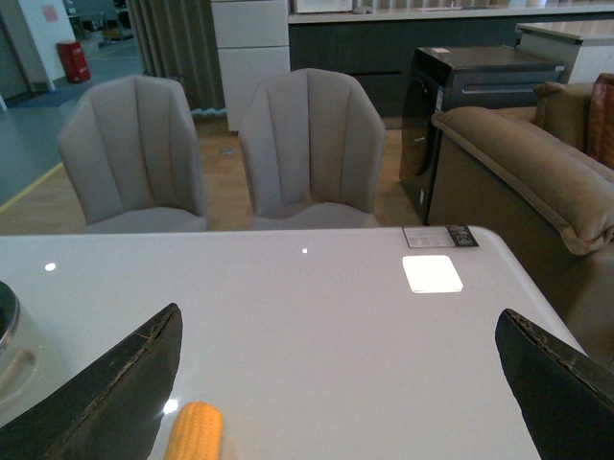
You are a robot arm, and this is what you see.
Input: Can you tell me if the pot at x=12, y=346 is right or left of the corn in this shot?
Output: left
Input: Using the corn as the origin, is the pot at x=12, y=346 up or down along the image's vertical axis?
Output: up
